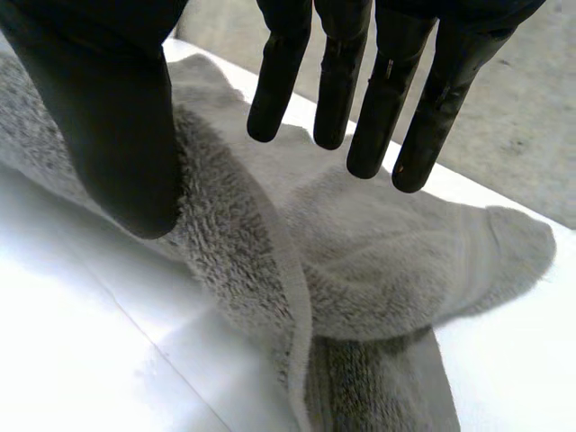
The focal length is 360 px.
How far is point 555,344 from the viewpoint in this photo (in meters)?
0.270

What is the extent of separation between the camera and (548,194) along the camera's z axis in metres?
0.507

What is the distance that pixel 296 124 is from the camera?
0.552 metres

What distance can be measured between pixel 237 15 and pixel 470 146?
0.545m

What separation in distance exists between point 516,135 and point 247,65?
534mm

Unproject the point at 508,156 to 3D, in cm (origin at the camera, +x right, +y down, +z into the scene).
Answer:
(33.3, -8.5, 52.4)

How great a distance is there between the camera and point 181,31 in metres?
0.867

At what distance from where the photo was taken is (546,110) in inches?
19.00

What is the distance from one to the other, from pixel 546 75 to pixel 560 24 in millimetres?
60

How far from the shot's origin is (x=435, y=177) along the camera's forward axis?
51.8 centimetres

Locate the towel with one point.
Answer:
[378, 261]

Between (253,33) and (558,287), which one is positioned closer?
(558,287)

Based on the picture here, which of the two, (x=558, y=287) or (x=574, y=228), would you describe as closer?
(x=558, y=287)

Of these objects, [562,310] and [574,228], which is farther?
[574,228]

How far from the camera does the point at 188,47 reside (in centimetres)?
82.4

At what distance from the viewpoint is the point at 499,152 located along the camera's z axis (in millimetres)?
530

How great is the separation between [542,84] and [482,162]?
0.415 ft

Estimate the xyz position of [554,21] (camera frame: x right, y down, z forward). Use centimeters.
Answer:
(34.9, -24.8, 45.4)
